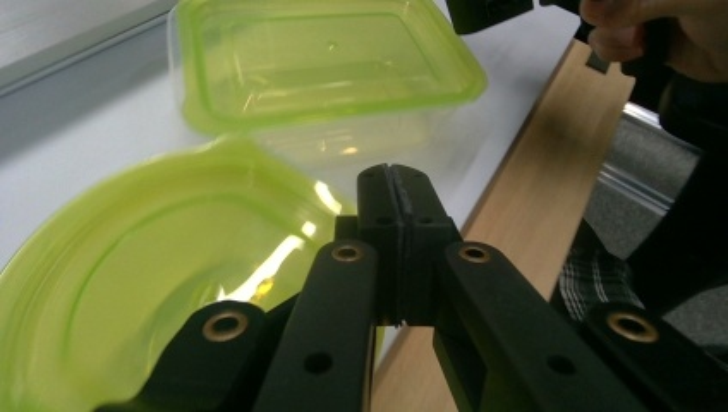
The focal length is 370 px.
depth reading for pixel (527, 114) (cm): 28.1
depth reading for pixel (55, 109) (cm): 21.1
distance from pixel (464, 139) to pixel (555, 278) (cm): 10.3
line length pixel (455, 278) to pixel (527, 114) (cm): 24.9
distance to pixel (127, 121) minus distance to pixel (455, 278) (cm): 14.3
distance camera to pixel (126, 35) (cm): 24.2
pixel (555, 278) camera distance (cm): 21.4
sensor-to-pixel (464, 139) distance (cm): 25.1
